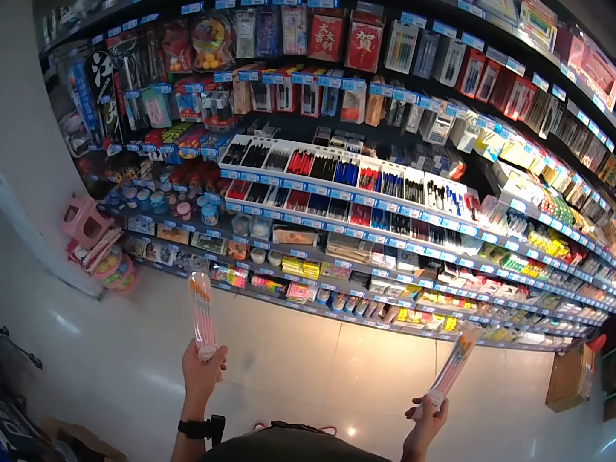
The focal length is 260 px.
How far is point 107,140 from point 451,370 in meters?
2.216

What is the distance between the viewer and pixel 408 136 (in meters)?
1.307

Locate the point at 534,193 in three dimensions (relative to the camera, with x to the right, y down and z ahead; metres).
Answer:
(1.039, -0.194, 0.853)

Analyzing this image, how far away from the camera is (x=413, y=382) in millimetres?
1788

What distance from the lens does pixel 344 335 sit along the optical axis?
71.41 inches

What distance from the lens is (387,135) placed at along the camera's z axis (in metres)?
1.339

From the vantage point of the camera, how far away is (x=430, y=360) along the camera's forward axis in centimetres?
179.2

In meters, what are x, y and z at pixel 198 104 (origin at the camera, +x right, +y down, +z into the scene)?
(-0.535, -0.644, 1.121)

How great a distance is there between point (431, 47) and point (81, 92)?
2.104 meters

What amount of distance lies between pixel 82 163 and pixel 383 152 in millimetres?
2125

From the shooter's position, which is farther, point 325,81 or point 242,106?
point 242,106

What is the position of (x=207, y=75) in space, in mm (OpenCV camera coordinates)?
(-450, -733, 998)

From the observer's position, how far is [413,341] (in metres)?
1.776

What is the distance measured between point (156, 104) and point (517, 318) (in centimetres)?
285.9

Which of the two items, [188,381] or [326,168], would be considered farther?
[326,168]

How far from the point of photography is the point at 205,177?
147.5 cm

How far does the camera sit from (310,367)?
1673 millimetres

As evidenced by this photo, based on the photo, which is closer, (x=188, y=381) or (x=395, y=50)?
(x=188, y=381)

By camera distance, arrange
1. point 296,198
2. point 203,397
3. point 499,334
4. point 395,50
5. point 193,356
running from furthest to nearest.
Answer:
point 499,334 > point 296,198 > point 395,50 > point 193,356 > point 203,397

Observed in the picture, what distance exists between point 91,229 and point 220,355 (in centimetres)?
184.7

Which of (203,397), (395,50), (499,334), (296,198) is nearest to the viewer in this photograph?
(203,397)

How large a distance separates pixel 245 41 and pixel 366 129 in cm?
81.6

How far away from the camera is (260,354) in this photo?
5.558 feet
